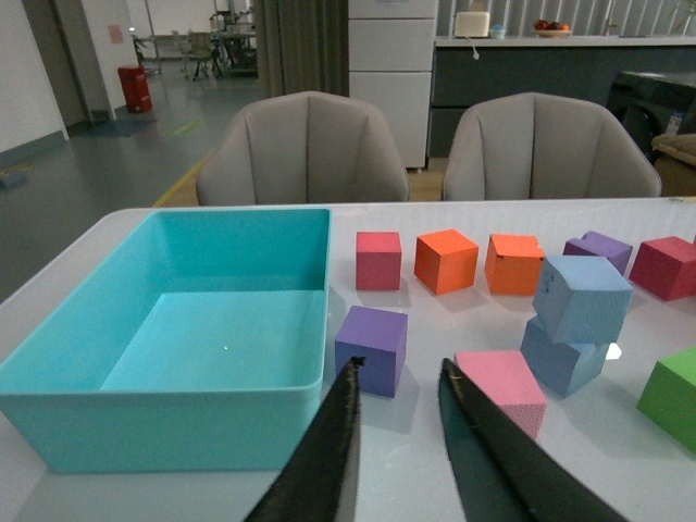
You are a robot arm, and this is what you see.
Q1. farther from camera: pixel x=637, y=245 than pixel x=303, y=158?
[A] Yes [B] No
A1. B

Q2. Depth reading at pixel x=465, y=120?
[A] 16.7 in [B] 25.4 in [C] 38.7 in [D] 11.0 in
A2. C

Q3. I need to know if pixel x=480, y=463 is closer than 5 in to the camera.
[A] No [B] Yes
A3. B

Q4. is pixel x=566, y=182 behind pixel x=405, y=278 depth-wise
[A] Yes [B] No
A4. A

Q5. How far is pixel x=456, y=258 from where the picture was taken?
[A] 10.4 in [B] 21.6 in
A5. B

